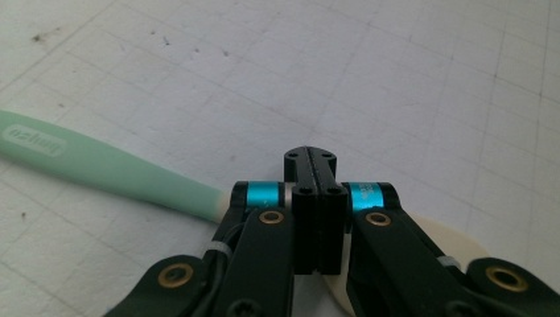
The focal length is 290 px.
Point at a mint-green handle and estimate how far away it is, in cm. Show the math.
Location: (41, 144)
Endpoints: (102, 189), (116, 148)
Size in the image = sqrt((116 - 102)**2 + (189 - 148)**2) = 43 px
Real size ~ 1.7 cm
Depth = focal length * real size / size in the image = 290 * 1.7 / 43 = 11.5 cm
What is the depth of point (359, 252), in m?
0.065
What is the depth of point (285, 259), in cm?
5.5
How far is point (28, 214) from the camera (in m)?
0.102
